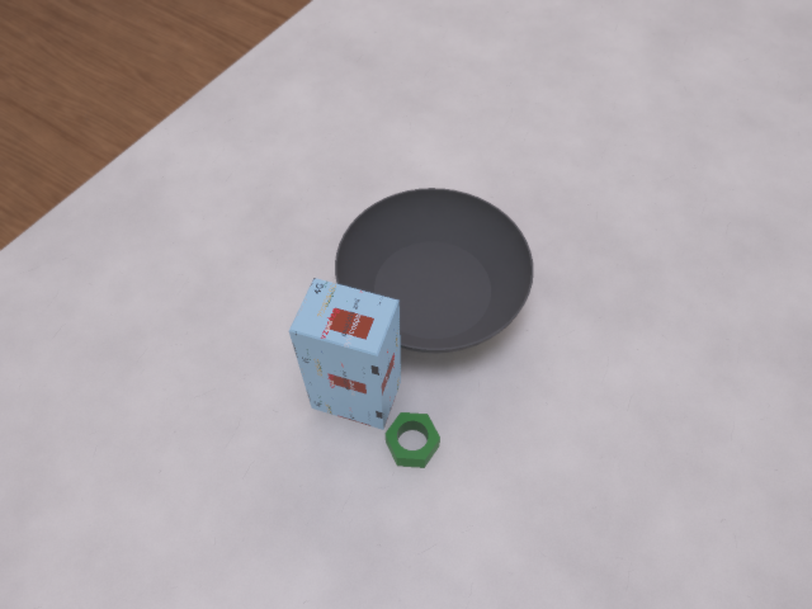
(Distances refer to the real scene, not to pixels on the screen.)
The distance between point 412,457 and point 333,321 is 9.2cm.
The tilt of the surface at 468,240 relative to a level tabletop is 39°.
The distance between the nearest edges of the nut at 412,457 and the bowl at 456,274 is 3.3cm.
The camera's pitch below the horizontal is 58°.
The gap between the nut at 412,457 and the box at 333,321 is 0.5cm.
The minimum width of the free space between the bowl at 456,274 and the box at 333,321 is 0.6cm.
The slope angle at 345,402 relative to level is 90°.
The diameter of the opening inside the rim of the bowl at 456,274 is 11.3cm.
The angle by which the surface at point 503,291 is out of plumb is 49°.
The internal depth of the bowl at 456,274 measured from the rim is 2.7cm.
